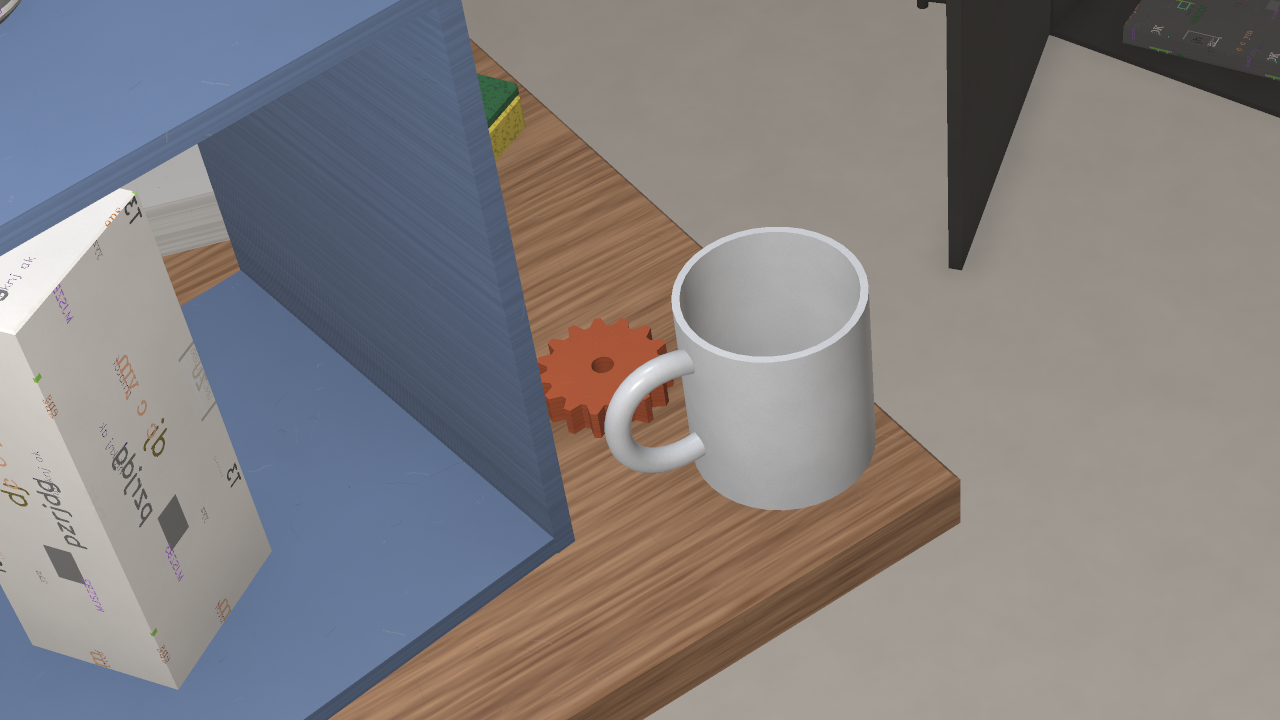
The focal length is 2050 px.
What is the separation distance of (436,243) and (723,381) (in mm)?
118

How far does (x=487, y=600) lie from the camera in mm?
773

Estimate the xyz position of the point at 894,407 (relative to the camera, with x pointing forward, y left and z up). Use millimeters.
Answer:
(1979, -246, -46)

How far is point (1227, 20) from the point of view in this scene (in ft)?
7.533

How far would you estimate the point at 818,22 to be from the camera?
2430mm

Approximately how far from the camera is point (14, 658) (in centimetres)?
77.0

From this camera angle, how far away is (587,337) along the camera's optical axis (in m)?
0.850

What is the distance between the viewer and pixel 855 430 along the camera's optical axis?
0.777m

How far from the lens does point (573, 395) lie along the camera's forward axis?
82.7cm

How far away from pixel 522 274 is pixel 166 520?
23.6cm

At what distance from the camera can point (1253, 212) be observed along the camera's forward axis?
2.115m

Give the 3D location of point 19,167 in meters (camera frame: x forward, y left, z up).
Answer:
(0.562, 0.170, 0.053)

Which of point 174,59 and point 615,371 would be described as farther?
point 615,371

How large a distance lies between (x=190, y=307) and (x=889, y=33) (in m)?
1.618

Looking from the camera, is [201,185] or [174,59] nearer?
[174,59]

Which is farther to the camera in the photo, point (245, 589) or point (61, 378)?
point (245, 589)

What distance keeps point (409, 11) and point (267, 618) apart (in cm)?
27.0
